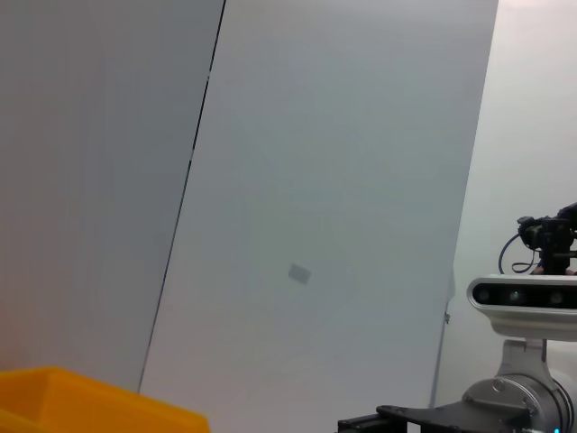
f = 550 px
How far does the spot at column 331, row 244 lie from the point of view of this shot? Measure in centimeters. Roughly is fine. Digits only.
Answer: 78
Distance between the spot at column 109, row 351 and the spot at column 152, row 343 please
Measure in centimeters. Roughly is fine. Digits only.
Answer: 11
whether the spot at column 125, row 133 is farther from the viewer than the spot at column 152, row 343
Reply YES or NO.
Answer: NO
